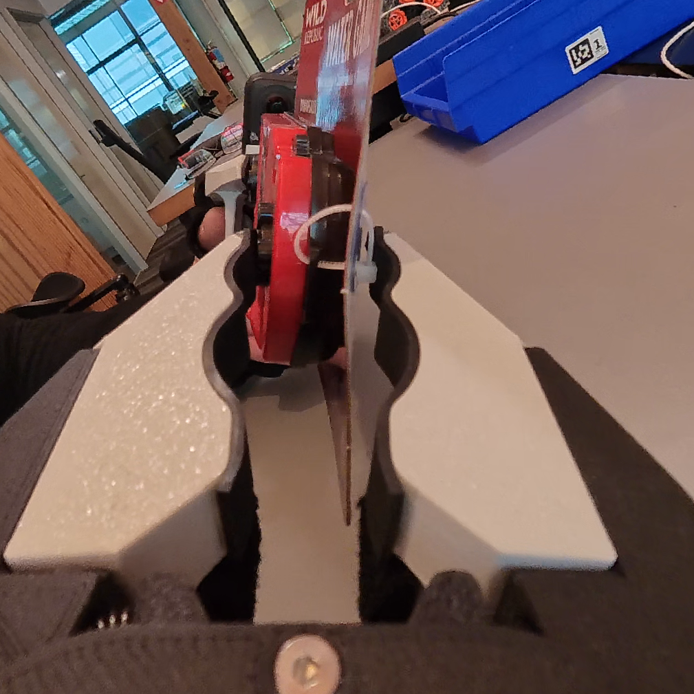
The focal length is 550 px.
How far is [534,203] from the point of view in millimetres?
437

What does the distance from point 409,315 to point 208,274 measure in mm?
41

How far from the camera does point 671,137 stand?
0.41 m

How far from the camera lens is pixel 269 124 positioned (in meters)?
0.16

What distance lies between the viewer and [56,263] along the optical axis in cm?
79.7

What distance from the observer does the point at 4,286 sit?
756 mm

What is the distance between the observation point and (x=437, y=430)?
81 millimetres

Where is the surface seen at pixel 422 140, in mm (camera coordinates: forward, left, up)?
(712, -99, 279)

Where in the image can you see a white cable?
(666,50)

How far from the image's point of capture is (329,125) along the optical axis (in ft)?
0.53

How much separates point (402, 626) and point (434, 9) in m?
1.08

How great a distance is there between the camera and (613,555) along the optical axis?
6.8 centimetres

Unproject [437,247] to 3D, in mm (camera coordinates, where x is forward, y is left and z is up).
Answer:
(460, -75, 87)

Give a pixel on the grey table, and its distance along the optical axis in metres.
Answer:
[691,272], 0.299 metres
